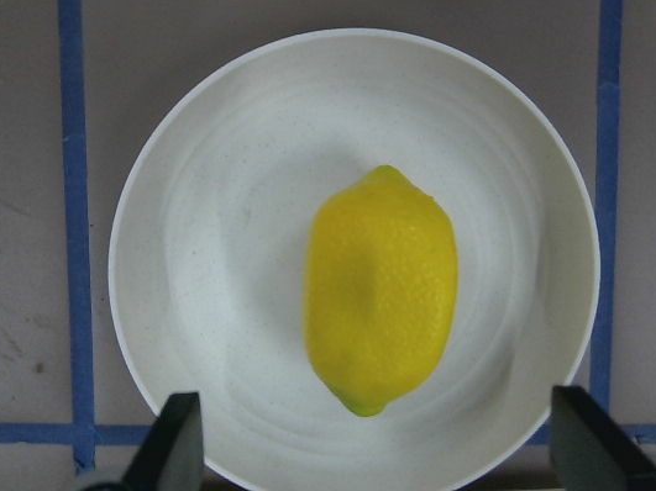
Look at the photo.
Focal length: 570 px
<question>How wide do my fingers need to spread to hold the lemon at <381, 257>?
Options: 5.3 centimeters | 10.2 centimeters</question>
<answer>5.3 centimeters</answer>
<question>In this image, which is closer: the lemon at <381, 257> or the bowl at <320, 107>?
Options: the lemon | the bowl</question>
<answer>the lemon</answer>
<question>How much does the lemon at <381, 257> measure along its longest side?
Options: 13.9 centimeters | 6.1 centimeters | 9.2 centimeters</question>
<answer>9.2 centimeters</answer>
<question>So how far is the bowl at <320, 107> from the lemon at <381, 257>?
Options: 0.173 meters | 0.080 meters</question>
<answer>0.080 meters</answer>
